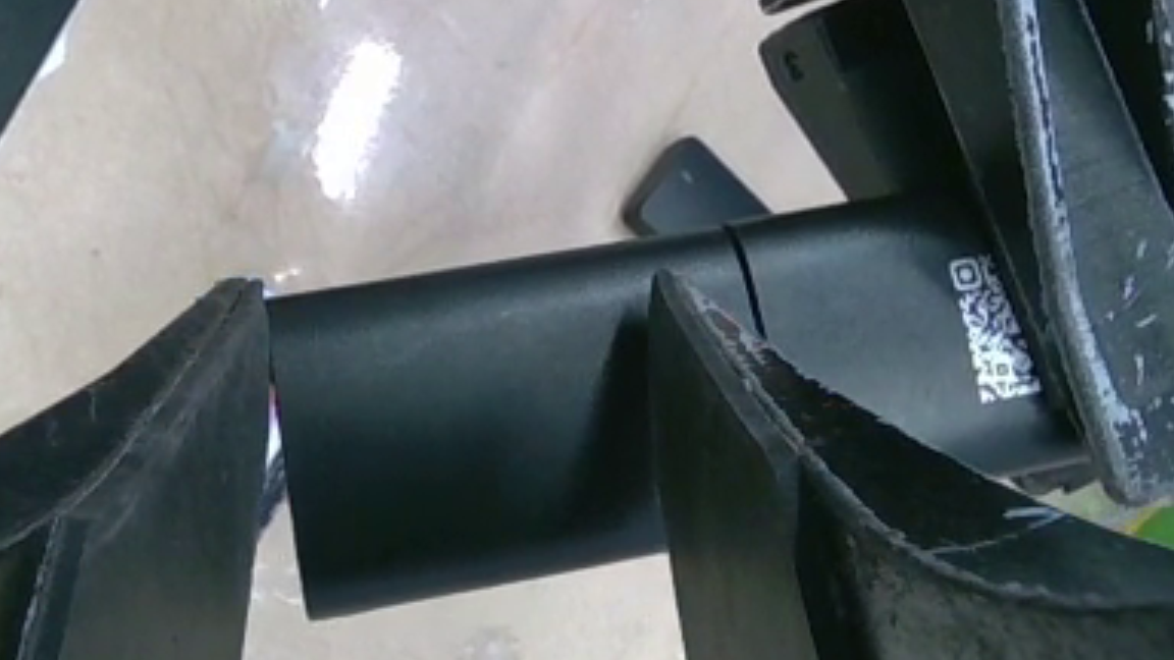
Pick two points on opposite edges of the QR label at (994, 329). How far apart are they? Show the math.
Actual size ≈ 1.9 cm
Endpoints: (977, 257), (1011, 400)
Apparent size = sqrt((1011 - 977)^2 + (400 - 257)^2) = 147 px
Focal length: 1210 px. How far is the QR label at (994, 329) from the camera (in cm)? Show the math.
Depth = focal length * actual size / apparent size = 1210 * 1.9 / 147 = 15.6 cm
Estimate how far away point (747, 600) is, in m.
0.094
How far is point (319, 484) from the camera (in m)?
0.140
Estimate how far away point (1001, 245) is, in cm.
15.5
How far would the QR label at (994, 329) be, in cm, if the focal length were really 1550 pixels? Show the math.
Depth = focal length * actual size / apparent size = 1550 * 1.9 / 147 = 20.0 cm
